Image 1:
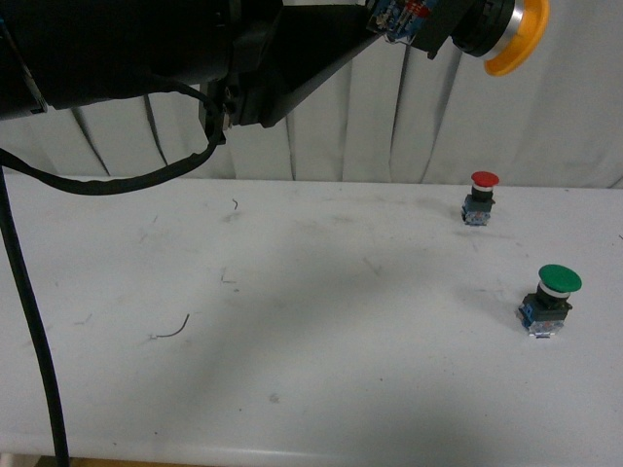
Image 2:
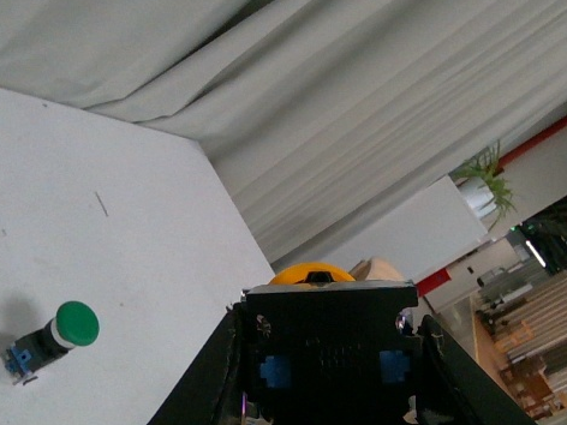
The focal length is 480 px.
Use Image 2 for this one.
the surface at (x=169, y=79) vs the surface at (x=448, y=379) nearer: The surface at (x=448, y=379).
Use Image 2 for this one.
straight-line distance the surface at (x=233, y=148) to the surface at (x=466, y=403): 96 cm.
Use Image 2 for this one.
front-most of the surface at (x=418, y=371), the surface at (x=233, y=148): The surface at (x=418, y=371).
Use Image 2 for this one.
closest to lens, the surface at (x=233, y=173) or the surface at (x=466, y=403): The surface at (x=466, y=403).
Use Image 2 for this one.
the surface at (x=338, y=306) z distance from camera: 9 cm.
